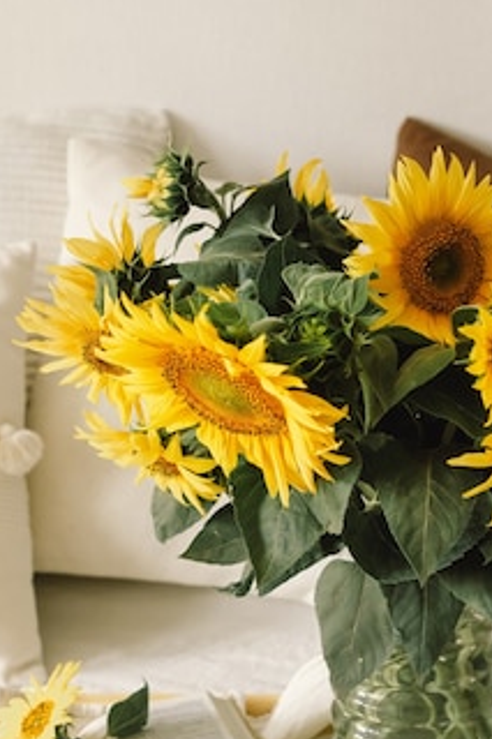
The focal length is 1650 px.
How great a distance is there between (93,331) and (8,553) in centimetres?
62

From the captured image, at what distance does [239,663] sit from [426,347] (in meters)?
0.68

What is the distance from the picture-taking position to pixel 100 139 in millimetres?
2006

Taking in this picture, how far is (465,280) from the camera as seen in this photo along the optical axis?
108 cm

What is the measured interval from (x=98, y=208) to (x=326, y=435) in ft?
3.10

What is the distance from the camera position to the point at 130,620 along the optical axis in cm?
177

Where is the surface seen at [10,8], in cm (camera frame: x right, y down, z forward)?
(-30, -46, 206)

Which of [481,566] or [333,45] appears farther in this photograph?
[333,45]

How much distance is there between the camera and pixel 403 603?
1125 millimetres

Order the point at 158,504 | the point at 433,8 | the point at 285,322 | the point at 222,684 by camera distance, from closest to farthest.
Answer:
the point at 285,322, the point at 158,504, the point at 222,684, the point at 433,8

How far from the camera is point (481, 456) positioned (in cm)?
101

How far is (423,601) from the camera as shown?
3.68ft

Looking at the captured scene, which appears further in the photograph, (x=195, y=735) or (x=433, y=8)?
(x=433, y=8)

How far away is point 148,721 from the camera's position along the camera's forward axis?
1.33 m

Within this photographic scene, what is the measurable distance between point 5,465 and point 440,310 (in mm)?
733

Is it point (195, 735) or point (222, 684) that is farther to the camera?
point (222, 684)

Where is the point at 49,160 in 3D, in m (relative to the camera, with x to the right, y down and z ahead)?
(-0.24, -0.25, 1.99)

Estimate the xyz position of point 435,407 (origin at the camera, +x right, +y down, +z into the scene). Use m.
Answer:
(0.12, 0.02, 1.05)

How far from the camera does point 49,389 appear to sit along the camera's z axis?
183 cm

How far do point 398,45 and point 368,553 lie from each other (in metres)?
1.06

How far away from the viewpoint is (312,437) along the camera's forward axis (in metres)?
0.98

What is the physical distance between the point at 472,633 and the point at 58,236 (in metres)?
0.94

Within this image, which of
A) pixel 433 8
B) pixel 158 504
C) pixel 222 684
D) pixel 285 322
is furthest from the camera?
pixel 433 8
